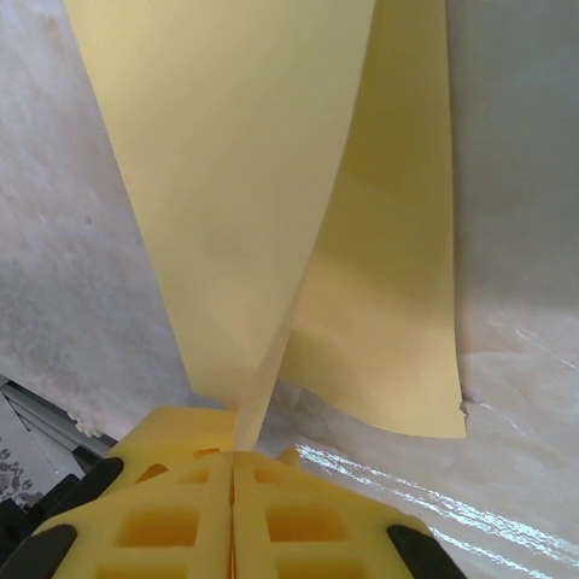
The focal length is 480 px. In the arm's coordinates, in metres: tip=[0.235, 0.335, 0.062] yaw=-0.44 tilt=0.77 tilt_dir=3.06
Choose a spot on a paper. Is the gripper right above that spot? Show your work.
Paper: pixel (372, 349)
Going straight down, the gripper lands at: (363, 340)
Error right in the picture ≈ 0.003 m
Error up in the picture ≈ -0.002 m
Picture right, in the arm's axes = (cos(yaw), sin(yaw)) = (cos(-0.44), sin(-0.44)) = (0.905, -0.426)
Picture up, in the arm's axes = (-sin(yaw), cos(yaw)) = (0.426, 0.905)
Move = error right × picture right + error up × picture up = 0.003 × (0.905, -0.426) + (-0.002) × (0.426, 0.905) = (0.002, -0.003) m
Target = tip + move = (0.235, 0.335) + (0.002, -0.003) = (0.237, 0.332) m
Distance to move = √(0.002² + (-0.003)²) = 0.004 m
Lined up (within 0.02 m)? 0.004 < 0.02, so yes
